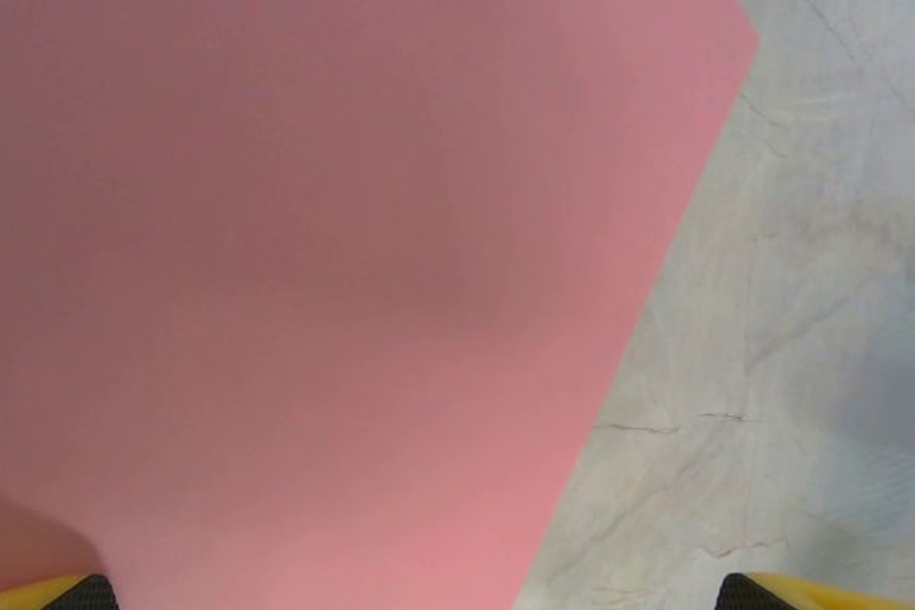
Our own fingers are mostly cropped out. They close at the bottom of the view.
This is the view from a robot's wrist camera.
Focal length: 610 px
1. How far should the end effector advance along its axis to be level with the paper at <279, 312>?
2.7 cm
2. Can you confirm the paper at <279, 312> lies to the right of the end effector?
no
